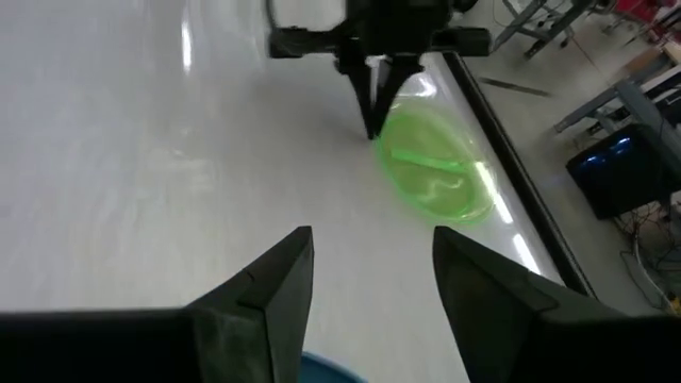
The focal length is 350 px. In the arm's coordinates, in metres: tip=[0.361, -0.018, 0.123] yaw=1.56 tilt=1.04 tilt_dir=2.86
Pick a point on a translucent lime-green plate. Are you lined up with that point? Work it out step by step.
Translucent lime-green plate: pixel (436, 166)
Spot straight below the gripper: (266, 339)
Gap right in the image ≈ 0.161 m
Gap up in the image ≈ 0.193 m
Image right, in the arm's axes = (cos(yaw), sin(yaw)) = (cos(1.56), sin(1.56)) = (0.011, 1.000)
Image up, in the arm's axes = (-sin(yaw), cos(yaw)) = (-1.000, 0.011)
Move = gap right × image right + gap up × image up = 0.161 × (0.011, 1.000) + 0.193 × (-1.000, 0.011) = (-0.191, 0.163) m
Goal = tip + move = (0.361, -0.018) + (-0.191, 0.163) = (0.170, 0.145) m
Distance to move = √((-0.191)² + 0.163²) = 0.251 m
Lined up (within 0.02 m)? 0.251 ≥ 0.02, so no
